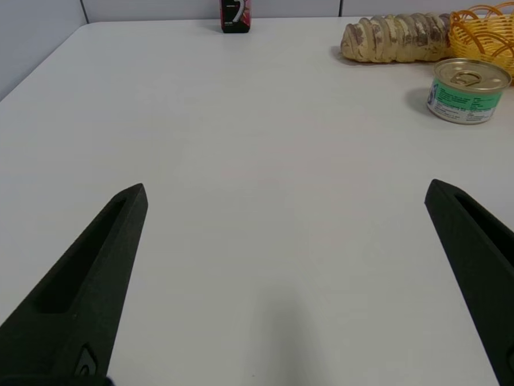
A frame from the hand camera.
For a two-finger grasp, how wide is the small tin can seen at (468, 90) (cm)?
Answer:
5.8 cm.
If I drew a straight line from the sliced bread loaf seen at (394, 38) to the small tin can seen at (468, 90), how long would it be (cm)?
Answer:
14.4 cm.
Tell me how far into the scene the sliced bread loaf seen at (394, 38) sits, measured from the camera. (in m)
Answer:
0.427 m.
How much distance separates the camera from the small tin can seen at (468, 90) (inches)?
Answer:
12.7 in.
